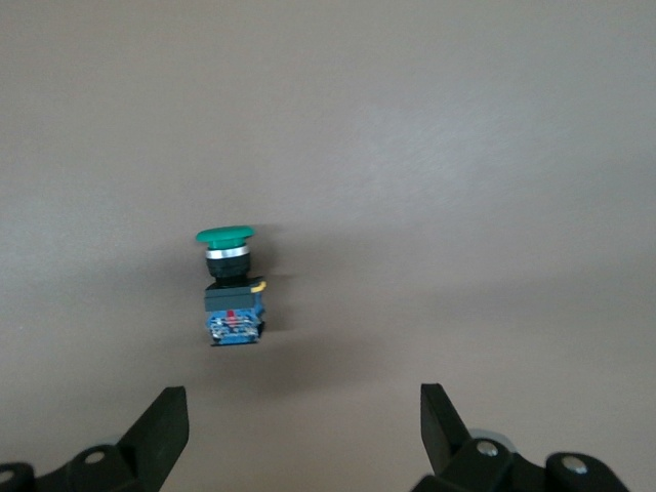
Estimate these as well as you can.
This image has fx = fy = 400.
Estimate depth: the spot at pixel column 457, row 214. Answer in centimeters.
27.8 centimetres

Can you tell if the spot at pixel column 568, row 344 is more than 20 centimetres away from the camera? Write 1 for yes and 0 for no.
1

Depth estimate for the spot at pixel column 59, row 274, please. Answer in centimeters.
29.0 centimetres

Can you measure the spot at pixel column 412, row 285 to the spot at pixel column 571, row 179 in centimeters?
13.2 centimetres

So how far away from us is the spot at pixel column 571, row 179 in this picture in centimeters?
27.3 centimetres

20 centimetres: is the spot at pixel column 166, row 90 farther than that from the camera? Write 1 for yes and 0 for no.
1

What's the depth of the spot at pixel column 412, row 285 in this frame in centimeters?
28.4 centimetres

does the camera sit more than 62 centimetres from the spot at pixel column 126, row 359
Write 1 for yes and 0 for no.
0

